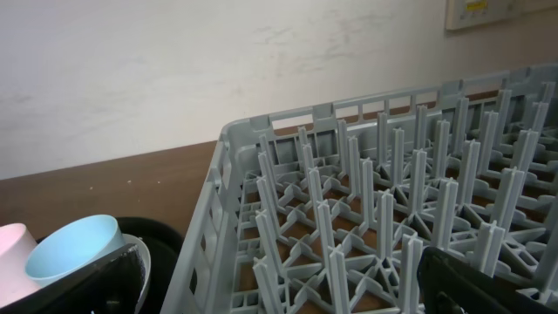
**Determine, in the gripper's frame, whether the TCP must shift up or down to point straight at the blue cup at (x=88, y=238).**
Down.

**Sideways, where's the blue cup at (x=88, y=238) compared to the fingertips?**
Left 19.3 cm.

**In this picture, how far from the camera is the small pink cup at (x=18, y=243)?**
Around 26.6 cm.

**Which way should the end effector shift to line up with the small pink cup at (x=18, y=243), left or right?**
Left.

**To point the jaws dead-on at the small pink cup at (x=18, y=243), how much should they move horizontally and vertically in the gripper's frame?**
Left 24.5 cm, down 11.5 cm.

